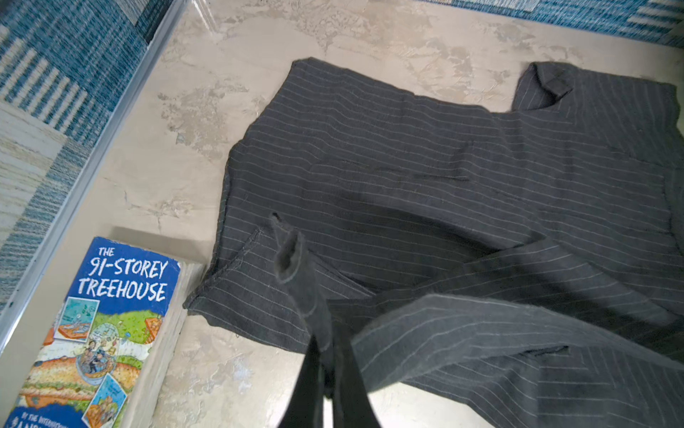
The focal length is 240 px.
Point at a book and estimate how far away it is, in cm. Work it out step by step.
Location: (96, 375)
Edge pixels: (51, 327), (167, 368)
Size in the image = sqrt((167 - 51)^2 + (368 - 327)^2) = 123 px
Actual size: about 12.9 cm
Distance = focal length * actual size / size in the image = 240 * 12.9 / 123 = 25.2 cm
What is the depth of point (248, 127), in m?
0.343
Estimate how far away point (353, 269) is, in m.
0.278
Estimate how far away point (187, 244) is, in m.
0.300
